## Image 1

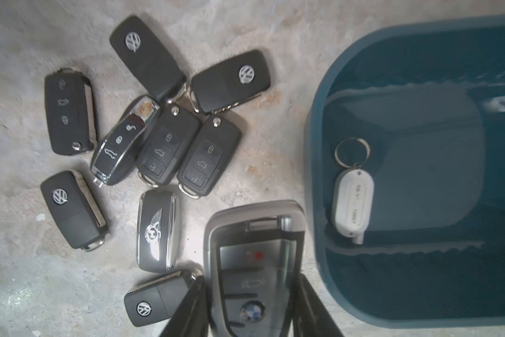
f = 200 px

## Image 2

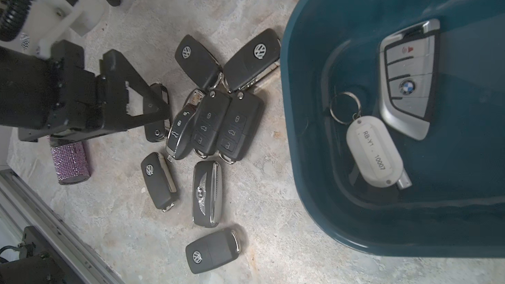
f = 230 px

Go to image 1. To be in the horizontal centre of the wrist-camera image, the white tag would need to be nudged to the left.
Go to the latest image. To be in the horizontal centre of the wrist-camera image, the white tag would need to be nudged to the left.
